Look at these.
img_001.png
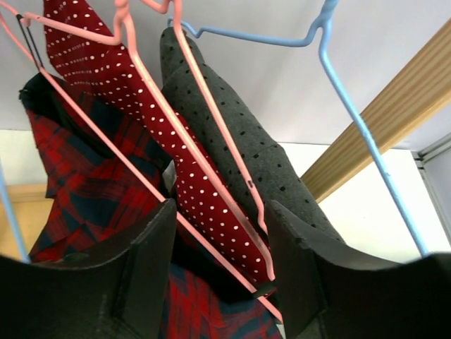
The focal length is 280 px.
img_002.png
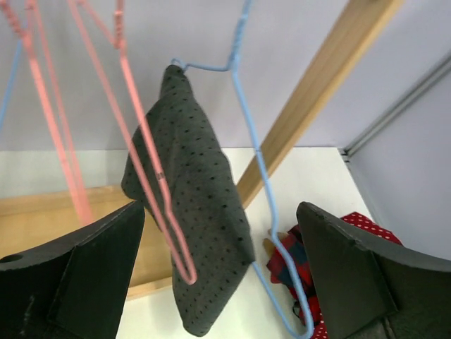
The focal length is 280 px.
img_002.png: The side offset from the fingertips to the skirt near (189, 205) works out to 4.1 cm to the left.
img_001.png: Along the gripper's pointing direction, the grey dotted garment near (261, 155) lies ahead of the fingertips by 9.1 cm.
